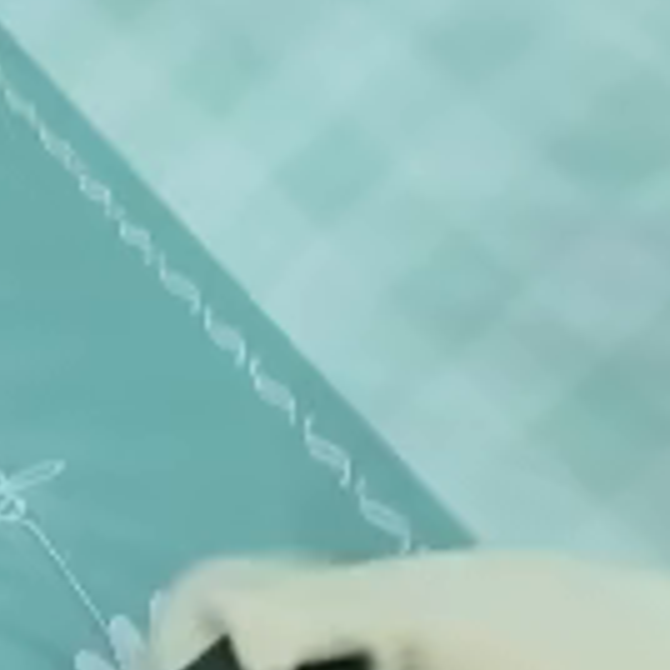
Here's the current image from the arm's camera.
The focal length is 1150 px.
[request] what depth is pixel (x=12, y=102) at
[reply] 57.4 cm
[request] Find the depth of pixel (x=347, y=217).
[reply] 47.7 cm
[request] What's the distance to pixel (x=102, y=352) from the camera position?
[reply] 50.2 cm
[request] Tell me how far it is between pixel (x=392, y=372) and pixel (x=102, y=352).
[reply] 13.7 cm
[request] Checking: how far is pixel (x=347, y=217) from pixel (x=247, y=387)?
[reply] 8.1 cm
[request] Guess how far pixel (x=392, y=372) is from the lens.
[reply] 44.6 cm
